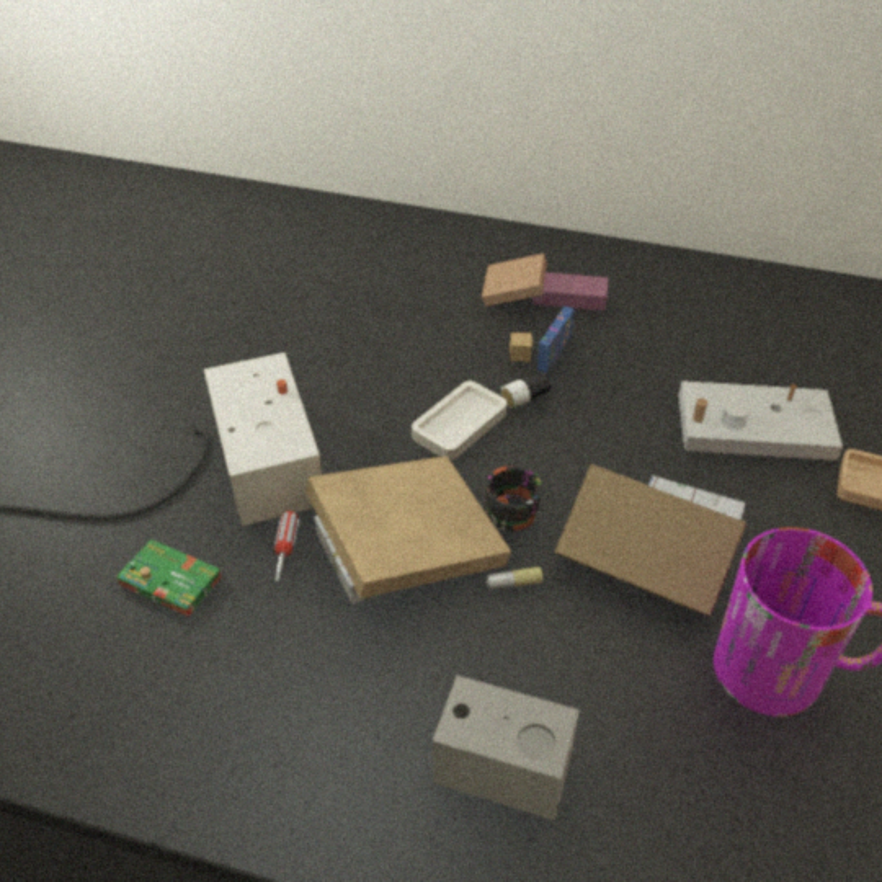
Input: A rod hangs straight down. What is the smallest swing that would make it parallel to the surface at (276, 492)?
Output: 0 deg
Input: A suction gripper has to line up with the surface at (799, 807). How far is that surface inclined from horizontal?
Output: 0 deg
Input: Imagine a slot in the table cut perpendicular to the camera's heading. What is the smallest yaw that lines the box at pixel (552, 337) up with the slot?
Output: 63 deg
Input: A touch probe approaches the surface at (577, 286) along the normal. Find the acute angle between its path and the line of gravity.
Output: 2 deg
